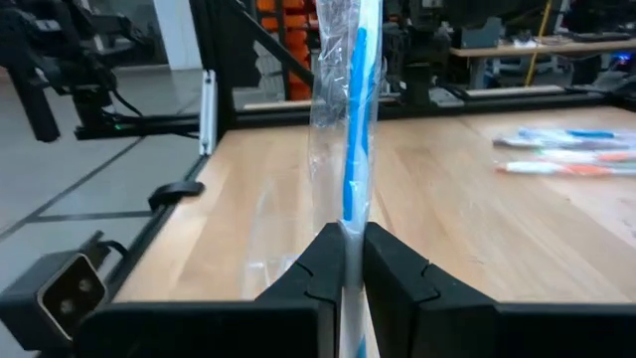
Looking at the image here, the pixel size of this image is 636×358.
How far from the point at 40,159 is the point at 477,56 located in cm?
356.6

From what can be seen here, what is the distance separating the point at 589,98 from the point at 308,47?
2.014 metres

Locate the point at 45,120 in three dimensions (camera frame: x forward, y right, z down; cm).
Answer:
(46.4, -40.2, -8.7)

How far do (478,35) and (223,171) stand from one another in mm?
2081

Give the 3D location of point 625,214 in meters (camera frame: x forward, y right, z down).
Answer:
(0.297, 0.287, 0.032)

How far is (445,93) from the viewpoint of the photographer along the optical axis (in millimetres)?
615

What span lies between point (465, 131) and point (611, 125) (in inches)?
8.89

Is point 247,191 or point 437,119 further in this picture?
point 437,119

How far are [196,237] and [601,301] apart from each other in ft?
1.069

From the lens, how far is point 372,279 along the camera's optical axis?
0.085m

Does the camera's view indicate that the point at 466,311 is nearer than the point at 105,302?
Yes

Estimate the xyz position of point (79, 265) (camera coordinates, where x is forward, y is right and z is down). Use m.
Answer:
(0.212, -0.161, 0.057)

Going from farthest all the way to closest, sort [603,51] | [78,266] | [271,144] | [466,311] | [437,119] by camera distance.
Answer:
[603,51] → [437,119] → [271,144] → [78,266] → [466,311]

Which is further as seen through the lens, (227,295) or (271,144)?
(271,144)

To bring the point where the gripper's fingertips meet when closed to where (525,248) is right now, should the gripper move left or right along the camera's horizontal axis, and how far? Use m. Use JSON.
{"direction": "right", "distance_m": 0.162}

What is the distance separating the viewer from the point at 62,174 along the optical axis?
241.0 centimetres

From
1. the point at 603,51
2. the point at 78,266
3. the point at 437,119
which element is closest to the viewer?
the point at 78,266

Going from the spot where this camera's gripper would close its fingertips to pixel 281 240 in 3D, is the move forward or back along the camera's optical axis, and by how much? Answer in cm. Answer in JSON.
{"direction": "forward", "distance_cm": 18.9}

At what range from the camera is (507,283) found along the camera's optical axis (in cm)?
23.4

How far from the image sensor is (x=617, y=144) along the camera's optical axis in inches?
16.30

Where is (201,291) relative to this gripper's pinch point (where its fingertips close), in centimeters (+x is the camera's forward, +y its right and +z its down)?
(13.7, -10.2, 6.8)

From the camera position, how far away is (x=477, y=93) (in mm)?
677

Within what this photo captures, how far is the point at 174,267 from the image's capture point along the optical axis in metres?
0.273

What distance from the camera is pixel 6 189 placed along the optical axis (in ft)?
7.291

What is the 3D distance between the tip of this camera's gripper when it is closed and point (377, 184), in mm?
278

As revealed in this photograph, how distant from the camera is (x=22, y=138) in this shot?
125.48 inches

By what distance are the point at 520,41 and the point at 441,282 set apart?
2.544 m
